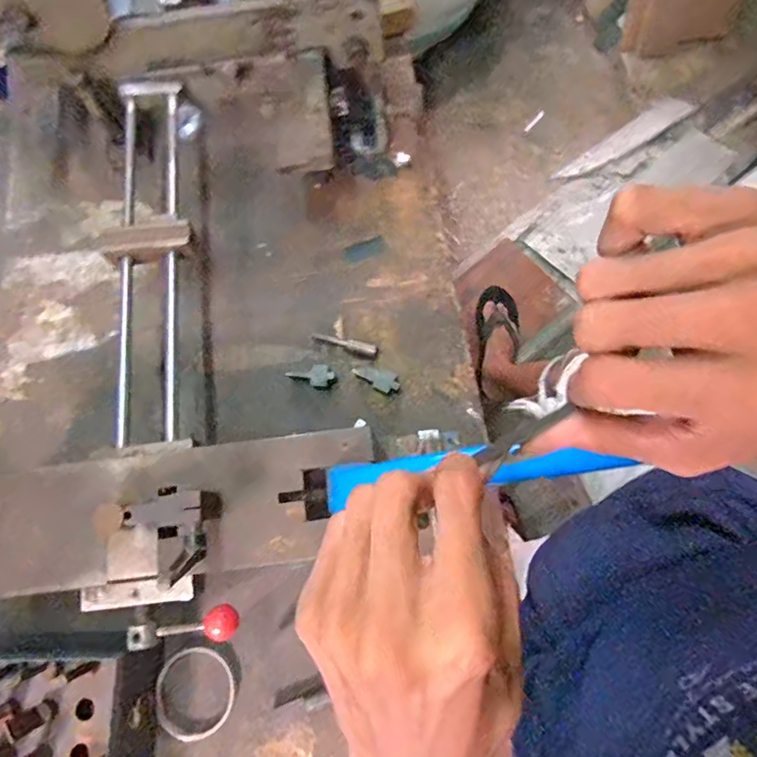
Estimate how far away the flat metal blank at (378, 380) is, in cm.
58.4
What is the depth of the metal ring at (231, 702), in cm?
52.2
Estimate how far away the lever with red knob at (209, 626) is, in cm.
43.8
